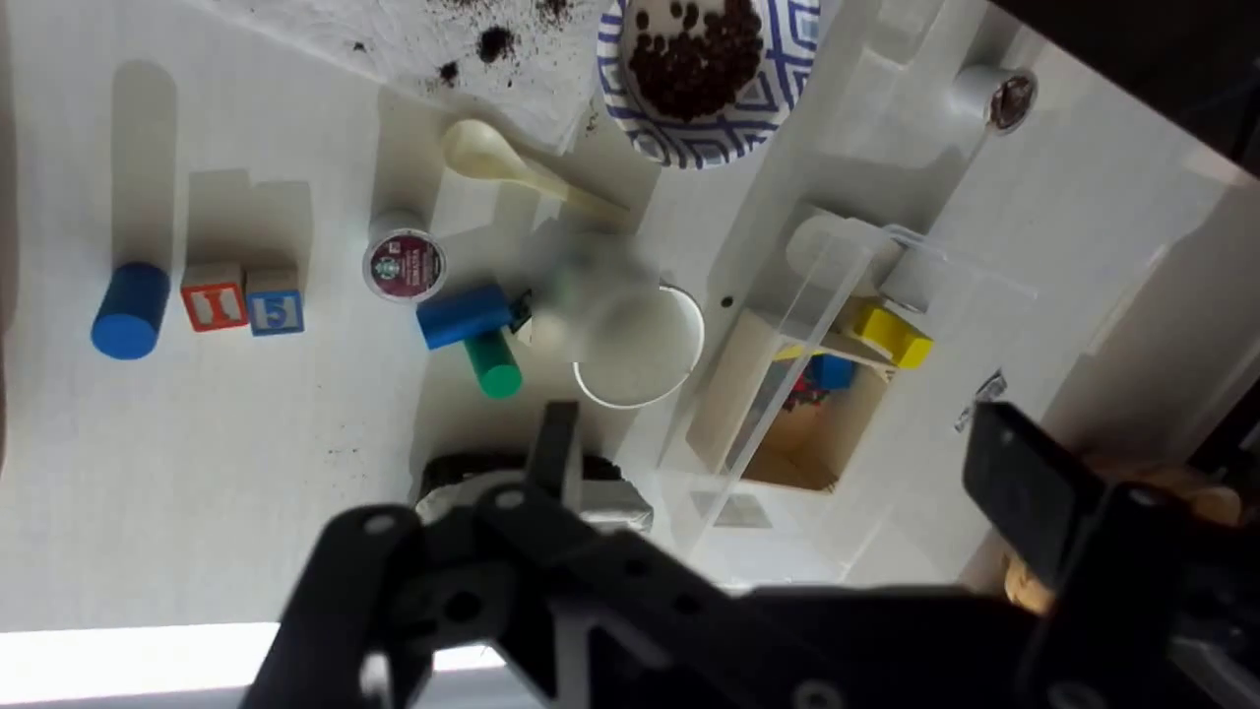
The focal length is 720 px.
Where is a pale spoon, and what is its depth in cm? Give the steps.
Pixel: (492, 157)
Opposite edges: (443, 134), (615, 220)
Apparent size = sqrt((615 - 443)^2 + (220 - 134)^2) = 192 px
Physical size: about 13.2 cm
Depth = focal length * physical size / apparent size = 720 * 13.2 / 192 = 49.5 cm
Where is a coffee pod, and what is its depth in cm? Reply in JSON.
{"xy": [404, 266], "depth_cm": 43.5}
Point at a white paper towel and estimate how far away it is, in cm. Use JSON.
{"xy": [325, 31], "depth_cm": 39.6}
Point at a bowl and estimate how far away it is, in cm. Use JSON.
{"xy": [787, 70], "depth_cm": 47.5}
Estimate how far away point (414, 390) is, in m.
0.535
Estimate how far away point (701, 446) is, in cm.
63.6
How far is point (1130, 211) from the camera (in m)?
0.720
